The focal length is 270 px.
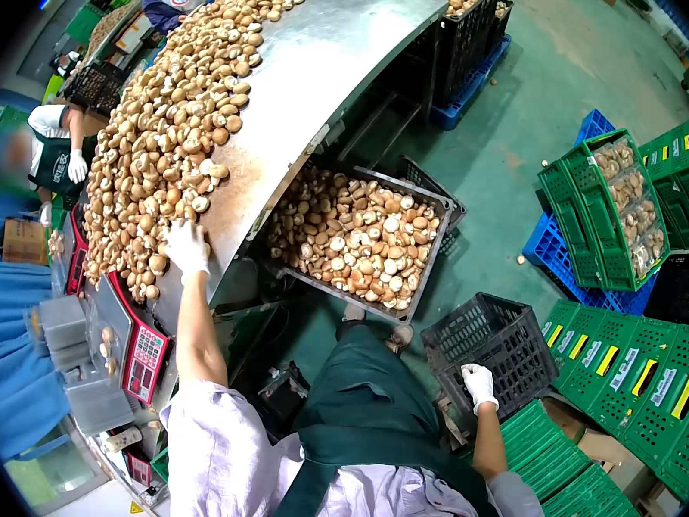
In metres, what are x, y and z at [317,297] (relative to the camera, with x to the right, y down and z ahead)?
(-0.132, 0.188, 1.274)

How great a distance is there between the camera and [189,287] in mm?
437

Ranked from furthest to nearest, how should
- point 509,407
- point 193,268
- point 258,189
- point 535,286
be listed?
1. point 535,286
2. point 509,407
3. point 258,189
4. point 193,268

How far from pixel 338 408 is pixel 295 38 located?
3.012 ft

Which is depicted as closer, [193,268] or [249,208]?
[193,268]

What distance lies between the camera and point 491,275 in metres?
1.174

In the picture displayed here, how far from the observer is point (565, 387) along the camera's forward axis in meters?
0.648

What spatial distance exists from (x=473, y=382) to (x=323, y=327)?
92.8 centimetres

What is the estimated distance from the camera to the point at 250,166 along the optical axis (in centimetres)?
54.6

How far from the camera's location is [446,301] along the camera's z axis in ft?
3.902

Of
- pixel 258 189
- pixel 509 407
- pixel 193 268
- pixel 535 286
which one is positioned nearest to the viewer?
pixel 193 268

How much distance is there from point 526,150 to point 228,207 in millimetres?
1406

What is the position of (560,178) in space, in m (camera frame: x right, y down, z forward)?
(0.893, -0.344, 0.793)

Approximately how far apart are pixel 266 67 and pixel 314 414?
0.836 metres

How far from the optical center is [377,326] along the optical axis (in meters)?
1.238

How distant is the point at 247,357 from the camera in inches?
50.32

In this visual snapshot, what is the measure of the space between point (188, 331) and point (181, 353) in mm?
40

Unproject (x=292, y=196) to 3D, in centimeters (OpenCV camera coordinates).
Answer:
(-17.7, -20.8, 86.6)

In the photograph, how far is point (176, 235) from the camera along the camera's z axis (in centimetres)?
49.0

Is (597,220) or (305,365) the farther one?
(305,365)

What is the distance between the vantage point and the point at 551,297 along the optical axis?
3.394 feet

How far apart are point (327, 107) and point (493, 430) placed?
760 millimetres

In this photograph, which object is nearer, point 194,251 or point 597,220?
point 194,251
